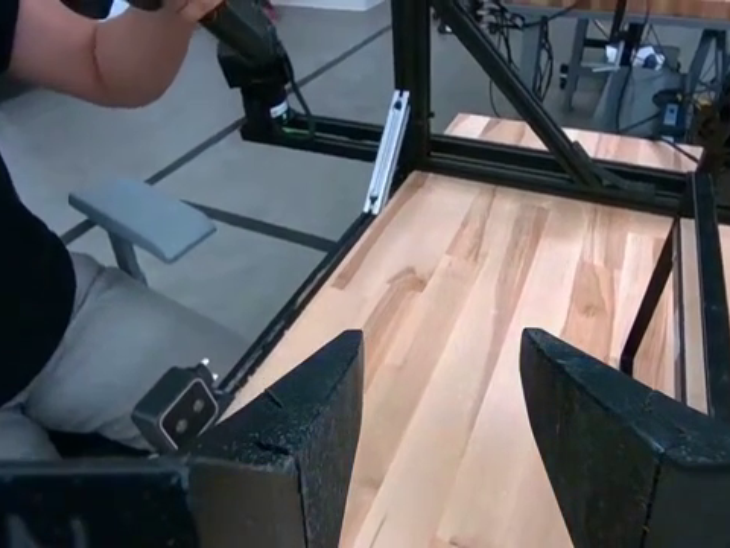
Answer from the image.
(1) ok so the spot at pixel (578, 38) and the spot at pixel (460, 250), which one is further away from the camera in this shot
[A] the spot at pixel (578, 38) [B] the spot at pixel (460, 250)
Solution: A
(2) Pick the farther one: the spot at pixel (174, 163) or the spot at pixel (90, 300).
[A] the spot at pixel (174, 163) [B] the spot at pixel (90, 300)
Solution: A
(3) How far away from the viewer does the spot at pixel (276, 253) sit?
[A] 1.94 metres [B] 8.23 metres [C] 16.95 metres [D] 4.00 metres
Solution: A
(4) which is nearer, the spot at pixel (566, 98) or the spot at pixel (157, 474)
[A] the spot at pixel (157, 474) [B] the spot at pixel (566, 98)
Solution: A
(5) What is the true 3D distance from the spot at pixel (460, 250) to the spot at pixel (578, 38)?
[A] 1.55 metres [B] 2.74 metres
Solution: B
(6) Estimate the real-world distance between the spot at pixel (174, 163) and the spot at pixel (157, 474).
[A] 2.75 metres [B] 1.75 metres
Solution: A
